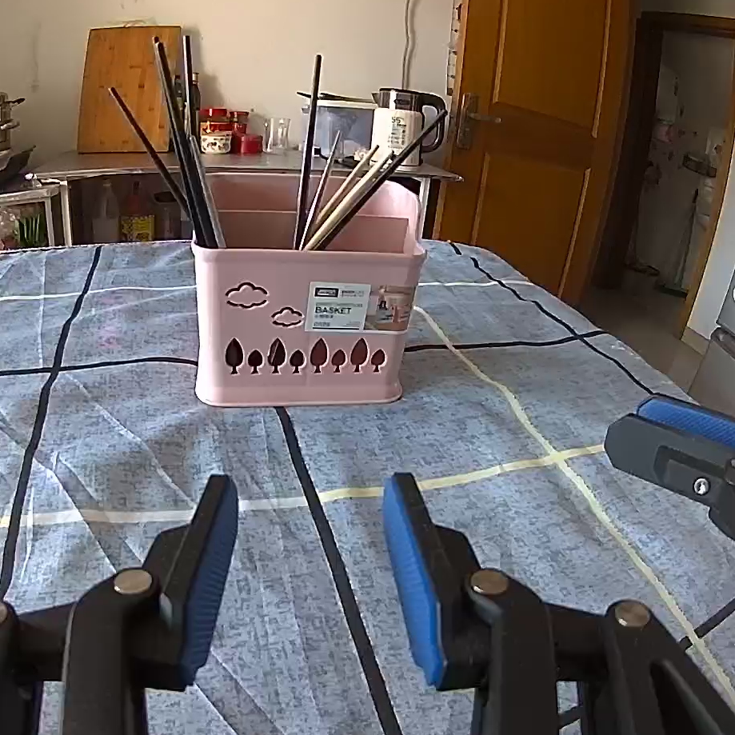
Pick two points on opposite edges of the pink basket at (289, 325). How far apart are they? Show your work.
Real size ≈ 13.8 cm
Opposite edges: (197, 290), (416, 286)
Size in the image = √((416 - 197)² + (290 - 286)²) = 219 px
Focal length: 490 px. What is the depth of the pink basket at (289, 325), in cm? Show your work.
Depth = focal length × real size / size in the image = 490 × 13.8 / 219 = 30.9 cm
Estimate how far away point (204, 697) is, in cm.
15.6
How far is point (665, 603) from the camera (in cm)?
18.9
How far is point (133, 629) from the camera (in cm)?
6.8
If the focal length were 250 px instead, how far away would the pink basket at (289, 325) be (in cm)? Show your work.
Depth = focal length × real size / size in the image = 250 × 13.8 / 219 = 15.8 cm
